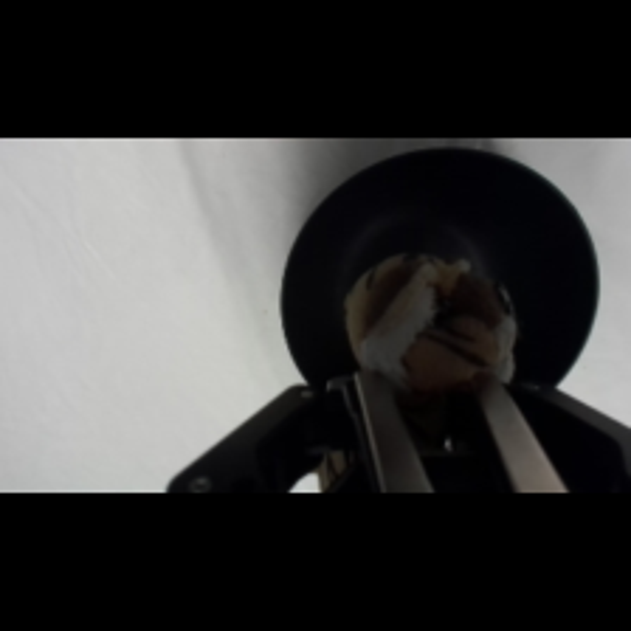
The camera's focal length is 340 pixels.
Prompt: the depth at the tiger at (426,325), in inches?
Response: approximately 4.2 inches

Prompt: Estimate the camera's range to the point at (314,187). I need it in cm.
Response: approximately 23.8 centimetres

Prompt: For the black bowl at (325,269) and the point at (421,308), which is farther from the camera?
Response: the black bowl at (325,269)

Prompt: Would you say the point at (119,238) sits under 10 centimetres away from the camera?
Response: no

